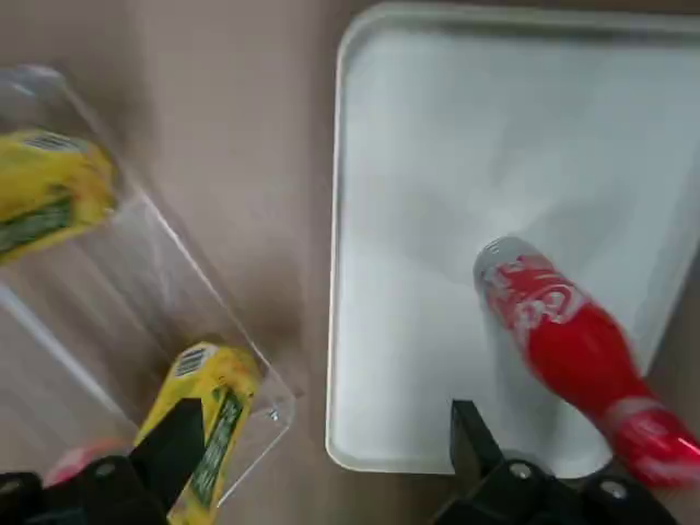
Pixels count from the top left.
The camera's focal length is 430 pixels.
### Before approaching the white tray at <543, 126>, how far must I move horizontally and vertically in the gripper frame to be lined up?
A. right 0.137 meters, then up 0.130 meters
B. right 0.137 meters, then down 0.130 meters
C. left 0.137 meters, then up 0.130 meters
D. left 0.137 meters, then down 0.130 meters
A.

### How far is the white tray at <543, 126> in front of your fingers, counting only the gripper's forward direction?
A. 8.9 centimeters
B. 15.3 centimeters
B.

